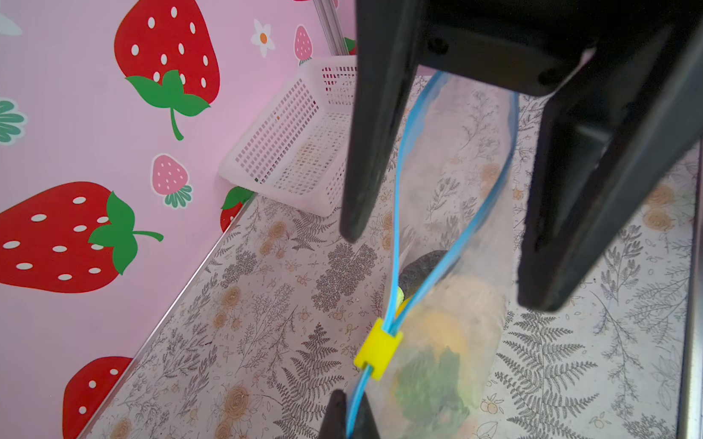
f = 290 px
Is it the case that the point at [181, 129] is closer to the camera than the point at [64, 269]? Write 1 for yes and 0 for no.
0
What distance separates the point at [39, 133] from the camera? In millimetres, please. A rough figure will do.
The z-distance from the camera to the point at [39, 133] is 399 mm.
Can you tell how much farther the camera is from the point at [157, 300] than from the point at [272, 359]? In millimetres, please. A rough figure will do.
The difference in camera distance, the point at [157, 300] minus the point at [272, 359], is 130 mm.
